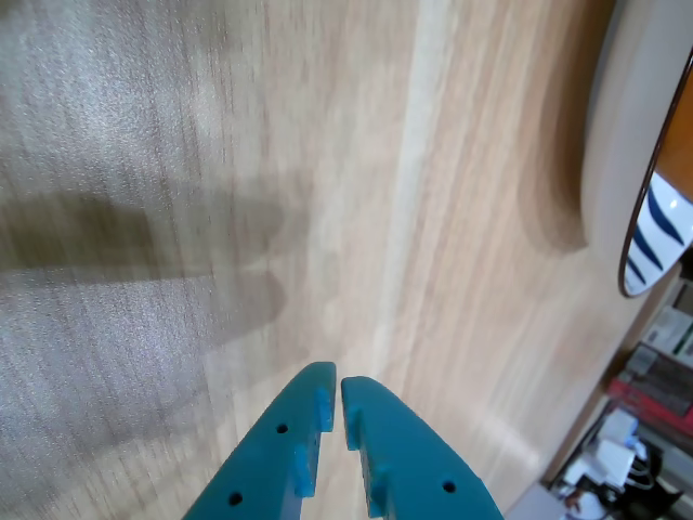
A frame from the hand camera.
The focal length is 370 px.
farther-by the spot at pixel column 108, row 361 vs the spot at pixel column 54, row 86 (cm) = 3.3
the spot at pixel column 34, row 377 ↔ the spot at pixel column 108, row 361 distance (cm) = 1.8
range to the spot at pixel column 34, row 377 (cm) = 10.1
the spot at pixel column 127, row 206 distance from viewpoint (cm) = 9.6
camera-to-spot at pixel column 174, row 216 distance (cm) = 10.3
estimated depth of the spot at pixel column 80, row 133 (cm) = 8.4
